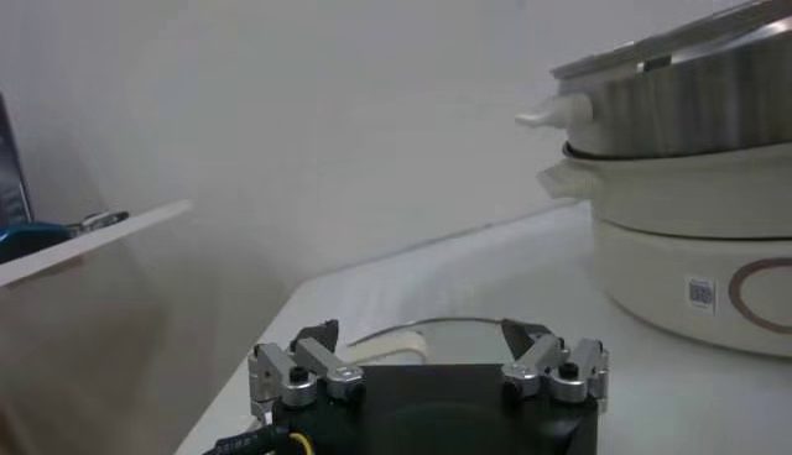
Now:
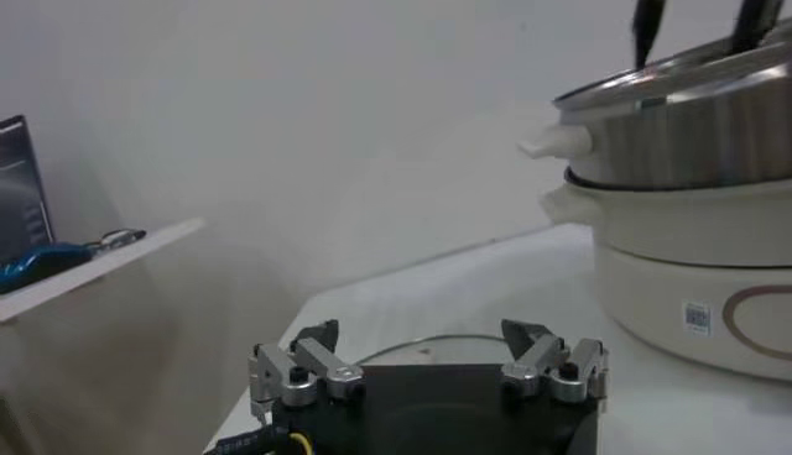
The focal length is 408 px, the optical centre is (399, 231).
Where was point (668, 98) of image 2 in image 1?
[673, 57]
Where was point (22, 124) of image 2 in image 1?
[1, 103]
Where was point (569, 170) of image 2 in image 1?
[568, 144]
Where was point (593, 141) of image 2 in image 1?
[594, 108]
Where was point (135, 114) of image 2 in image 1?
[119, 93]
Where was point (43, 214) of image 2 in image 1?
[23, 196]
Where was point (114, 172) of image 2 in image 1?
[98, 154]
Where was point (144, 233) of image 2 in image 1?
[126, 214]
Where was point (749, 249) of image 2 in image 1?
[758, 218]
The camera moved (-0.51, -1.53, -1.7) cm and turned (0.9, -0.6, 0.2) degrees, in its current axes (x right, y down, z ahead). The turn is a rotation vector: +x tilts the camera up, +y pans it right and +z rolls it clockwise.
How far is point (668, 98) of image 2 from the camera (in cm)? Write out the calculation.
Match in image 1: (673, 57)
Lens distortion: small
Without the rotation = (673, 57) rotated by (-0.9, 0.6, -0.2) degrees = (677, 62)
Disparity in y = 62 - 98 = -36 px
Pixels from centre = 62 - 231 = -169 px
Depth = (focal length × move down - pixels from centre × move ahead) / disparity = (408 × (-1.53) - (-169) × (-1.7)) / (-36) = (-624.24 - 287.3) / (-36) = -911.54 / (-36) = 25.3 cm
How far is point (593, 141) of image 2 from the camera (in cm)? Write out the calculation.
Match in image 1: (594, 108)
Lens distortion: small
Without the rotation = (594, 108) rotated by (-0.9, 0.6, -0.2) degrees = (598, 114)
Disparity in y = 114 - 141 = -27 px
Pixels from centre = 114 - 231 = -117 px
Depth = (focal length × move down - pixels from centre × move ahead) / disparity = (408 × (-1.53) - (-117) × (-1.7)) / (-27) = (-624.24 - 198.9) / (-27) = -823.14 / (-27) = 30.5 cm
